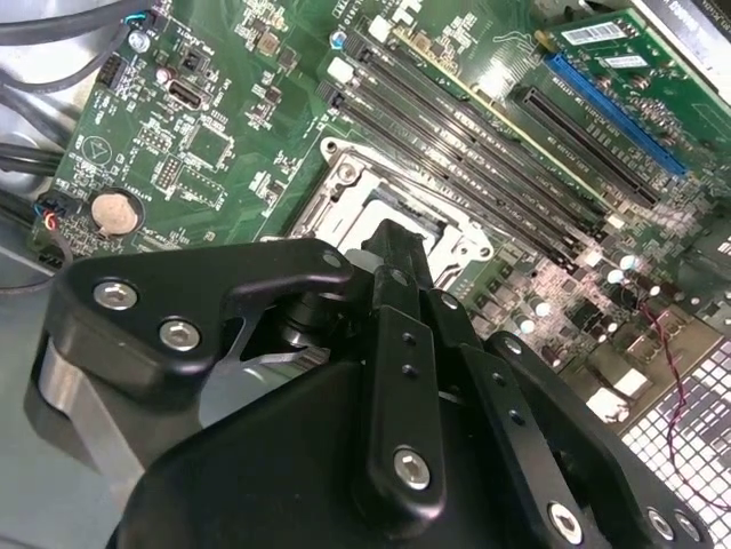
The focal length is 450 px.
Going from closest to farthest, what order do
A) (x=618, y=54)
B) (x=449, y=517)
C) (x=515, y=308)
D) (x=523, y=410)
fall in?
(x=449, y=517) → (x=523, y=410) → (x=618, y=54) → (x=515, y=308)

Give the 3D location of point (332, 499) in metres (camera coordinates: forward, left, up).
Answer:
(0.061, 0.004, -0.031)

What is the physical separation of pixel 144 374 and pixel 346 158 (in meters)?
0.16

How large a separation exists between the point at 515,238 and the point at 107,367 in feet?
0.68

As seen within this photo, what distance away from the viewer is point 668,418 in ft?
0.76

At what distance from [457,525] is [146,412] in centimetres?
4.9

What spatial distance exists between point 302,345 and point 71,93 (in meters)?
0.18

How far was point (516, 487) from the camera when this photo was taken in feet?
0.22

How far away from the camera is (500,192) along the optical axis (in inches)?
8.70

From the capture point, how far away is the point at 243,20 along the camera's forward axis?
18.5cm

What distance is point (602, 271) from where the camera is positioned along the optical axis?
24.4 centimetres

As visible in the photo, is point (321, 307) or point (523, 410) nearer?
point (523, 410)

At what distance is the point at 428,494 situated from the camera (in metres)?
0.06

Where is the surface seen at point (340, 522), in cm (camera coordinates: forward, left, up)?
(5.9, 0.3, -3.3)

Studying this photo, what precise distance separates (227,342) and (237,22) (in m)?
0.15

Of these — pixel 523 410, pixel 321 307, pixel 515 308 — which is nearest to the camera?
pixel 523 410

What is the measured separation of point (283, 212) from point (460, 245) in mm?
89

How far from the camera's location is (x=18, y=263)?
20.6cm

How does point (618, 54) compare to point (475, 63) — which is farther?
point (475, 63)

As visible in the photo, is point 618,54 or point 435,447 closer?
point 435,447

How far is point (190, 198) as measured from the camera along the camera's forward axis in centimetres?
21.2

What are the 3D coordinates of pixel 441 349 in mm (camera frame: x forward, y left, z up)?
(105, -18, -18)

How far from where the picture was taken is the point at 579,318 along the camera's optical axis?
0.836 ft
